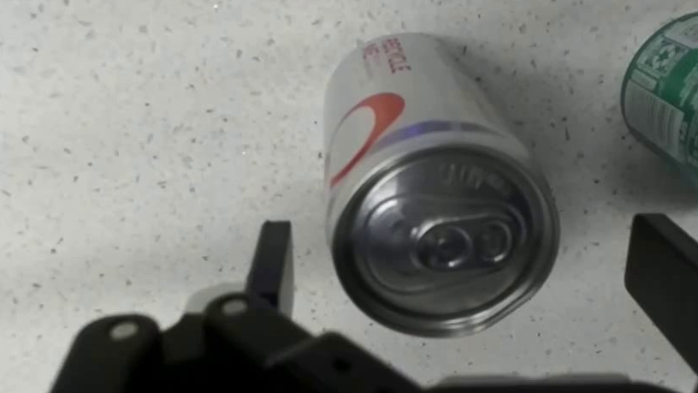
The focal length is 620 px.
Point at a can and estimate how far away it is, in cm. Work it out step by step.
Pixel: (442, 214)
Opposite edges: (331, 252), (511, 126)
Apparent size = sqrt((511 - 331)^2 + (252 - 126)^2) = 220 px
Actual size: about 5.4 cm
Distance from the camera = focal length * actual size / apparent size = 620 * 5.4 / 220 = 15.2 cm
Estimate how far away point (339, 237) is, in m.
0.15
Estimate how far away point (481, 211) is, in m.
0.14
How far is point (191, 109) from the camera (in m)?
0.24
